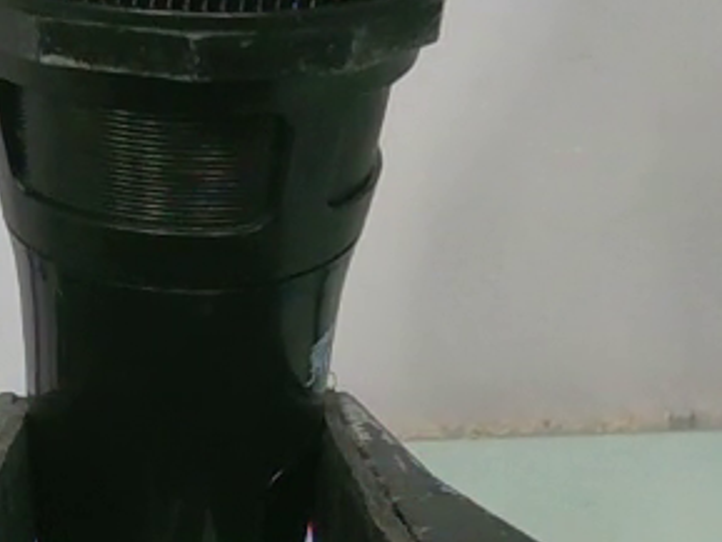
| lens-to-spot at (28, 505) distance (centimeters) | 11.1 |
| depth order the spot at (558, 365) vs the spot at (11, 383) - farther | spot at (11, 383) |
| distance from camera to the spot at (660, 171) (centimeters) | 60.4 |
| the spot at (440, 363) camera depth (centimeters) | 70.5 |
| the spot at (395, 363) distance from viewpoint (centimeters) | 71.3 |
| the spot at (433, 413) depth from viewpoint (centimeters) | 72.9 |
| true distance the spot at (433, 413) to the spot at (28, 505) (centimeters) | 62.7 |
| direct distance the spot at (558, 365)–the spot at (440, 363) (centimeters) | 7.2 |
